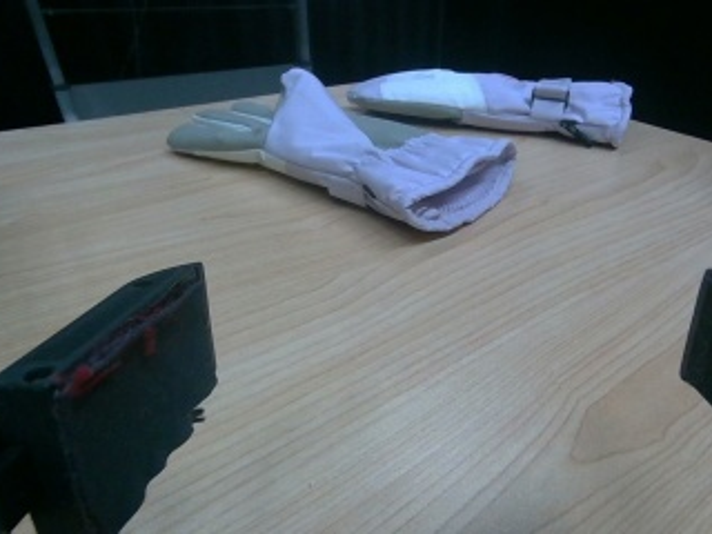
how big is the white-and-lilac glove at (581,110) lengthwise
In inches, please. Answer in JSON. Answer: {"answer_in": 9.5}
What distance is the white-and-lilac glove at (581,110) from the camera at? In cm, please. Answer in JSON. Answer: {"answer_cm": 39.7}
